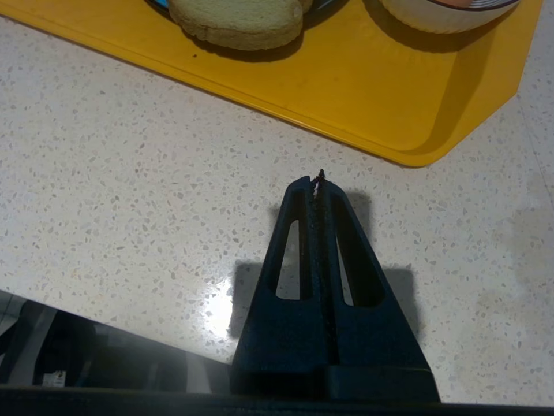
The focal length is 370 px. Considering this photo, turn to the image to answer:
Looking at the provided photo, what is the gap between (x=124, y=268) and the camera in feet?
0.812

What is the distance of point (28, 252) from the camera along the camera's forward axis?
248 mm

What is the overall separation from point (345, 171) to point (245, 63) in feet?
0.347

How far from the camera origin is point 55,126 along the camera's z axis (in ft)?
0.868

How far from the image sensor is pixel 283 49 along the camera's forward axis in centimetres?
26.9

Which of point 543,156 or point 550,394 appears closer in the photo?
point 550,394

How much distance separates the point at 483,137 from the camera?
0.266 m

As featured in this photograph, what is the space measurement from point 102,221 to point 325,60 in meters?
0.193

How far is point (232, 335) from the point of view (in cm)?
24.0

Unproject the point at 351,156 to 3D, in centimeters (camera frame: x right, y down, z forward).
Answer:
(5.3, -3.6, 26.2)

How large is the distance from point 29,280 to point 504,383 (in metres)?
0.316

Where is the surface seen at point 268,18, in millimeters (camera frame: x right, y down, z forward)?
(-5, -116, 227)

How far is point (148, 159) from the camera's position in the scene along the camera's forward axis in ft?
0.859

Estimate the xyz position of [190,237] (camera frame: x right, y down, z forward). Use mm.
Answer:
(-59, 20, 252)

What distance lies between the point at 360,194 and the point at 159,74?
168 millimetres

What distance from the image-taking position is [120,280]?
0.807 feet

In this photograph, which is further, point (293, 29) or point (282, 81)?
point (282, 81)

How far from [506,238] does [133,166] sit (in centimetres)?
26.3

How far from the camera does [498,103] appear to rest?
0.235 meters

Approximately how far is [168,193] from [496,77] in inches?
9.03
